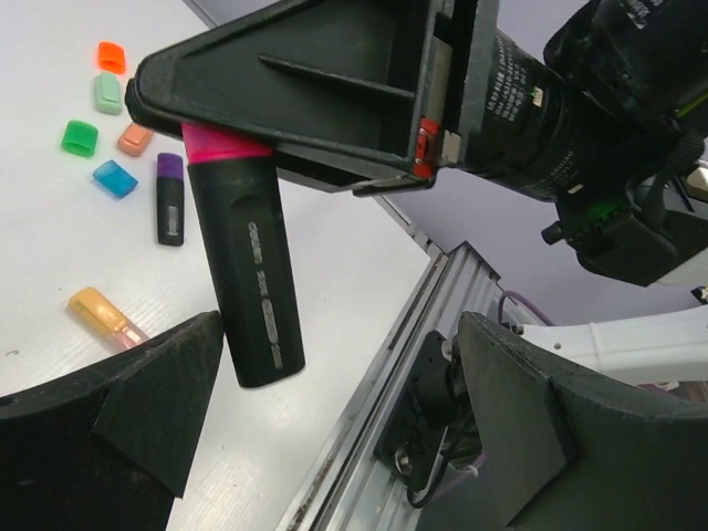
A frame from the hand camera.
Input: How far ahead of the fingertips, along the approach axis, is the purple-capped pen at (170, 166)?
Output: The approach-axis offset between the TCP and the purple-capped pen at (170, 166) is 28.4 centimeters.
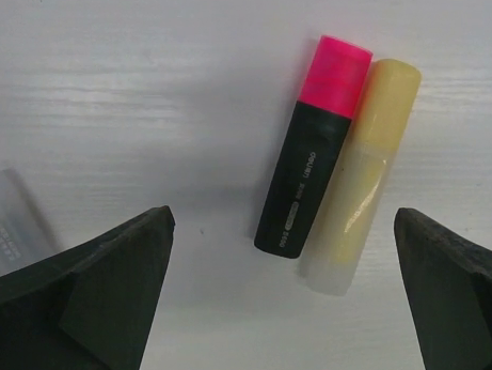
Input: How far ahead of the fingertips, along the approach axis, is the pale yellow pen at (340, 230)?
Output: The approach-axis offset between the TCP and the pale yellow pen at (340, 230) is 2.3 centimeters.
